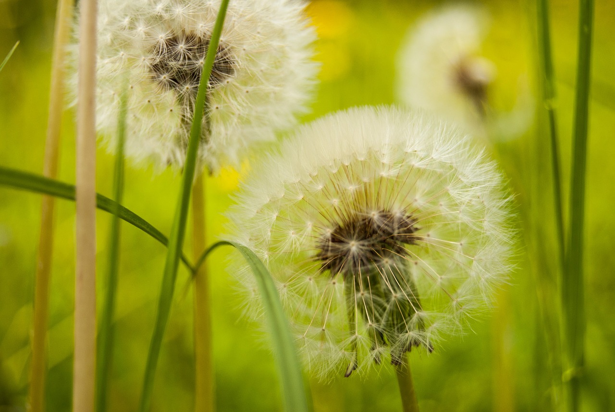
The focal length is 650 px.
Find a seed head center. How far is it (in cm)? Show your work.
Position in the image: (365, 242)
Endpoints: (317, 258), (415, 221)
Size in the image = sqrt((415 - 317)^2 + (258 - 221)^2) = 105 px
Actual size: about 1.6 cm
Depth = focal length * actual size / size in the image = 650 * 1.6 / 105 = 9.9 cm
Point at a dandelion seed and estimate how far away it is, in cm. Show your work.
Position in the image: (377, 233)
Endpoints: (239, 270), (510, 213)
Size in the image = sqrt((510 - 239)^2 + (270 - 213)^2) = 277 px
Actual size: about 4.3 cm
Depth = focal length * actual size / size in the image = 650 * 4.3 / 277 = 10.1 cm
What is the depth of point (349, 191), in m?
0.101
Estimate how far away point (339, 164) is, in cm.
10.1
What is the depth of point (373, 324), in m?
0.096
